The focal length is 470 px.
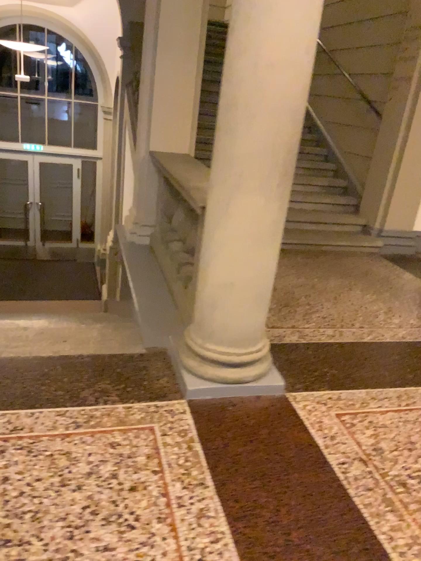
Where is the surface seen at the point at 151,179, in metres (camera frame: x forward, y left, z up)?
(4.44, 0.55, 0.90)

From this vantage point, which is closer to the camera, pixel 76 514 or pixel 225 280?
pixel 76 514

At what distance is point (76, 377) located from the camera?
2.36 m

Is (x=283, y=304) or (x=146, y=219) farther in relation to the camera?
(x=146, y=219)

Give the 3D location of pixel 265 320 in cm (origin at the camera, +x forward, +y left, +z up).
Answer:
(312, -37, -30)

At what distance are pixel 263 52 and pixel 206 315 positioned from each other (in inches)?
47.8

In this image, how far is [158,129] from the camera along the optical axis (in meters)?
4.22

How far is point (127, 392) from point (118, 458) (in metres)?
0.45

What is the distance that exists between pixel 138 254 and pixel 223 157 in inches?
89.2

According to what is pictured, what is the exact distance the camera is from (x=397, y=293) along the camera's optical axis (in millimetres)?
4051

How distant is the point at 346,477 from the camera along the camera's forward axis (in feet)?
6.31

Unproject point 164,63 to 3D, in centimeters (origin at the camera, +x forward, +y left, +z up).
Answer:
(406, 39, 183)

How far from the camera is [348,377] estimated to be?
2662 millimetres

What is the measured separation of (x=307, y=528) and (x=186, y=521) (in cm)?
43

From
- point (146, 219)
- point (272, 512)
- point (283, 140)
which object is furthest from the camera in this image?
point (146, 219)

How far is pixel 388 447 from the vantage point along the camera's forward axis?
2123 mm

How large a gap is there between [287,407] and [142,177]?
3023 millimetres

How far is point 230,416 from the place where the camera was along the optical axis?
221 centimetres

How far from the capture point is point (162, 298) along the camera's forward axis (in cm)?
334

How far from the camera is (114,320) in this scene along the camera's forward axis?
3.05m

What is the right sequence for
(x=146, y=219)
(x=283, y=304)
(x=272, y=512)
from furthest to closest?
1. (x=146, y=219)
2. (x=283, y=304)
3. (x=272, y=512)

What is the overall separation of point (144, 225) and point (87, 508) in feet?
10.6
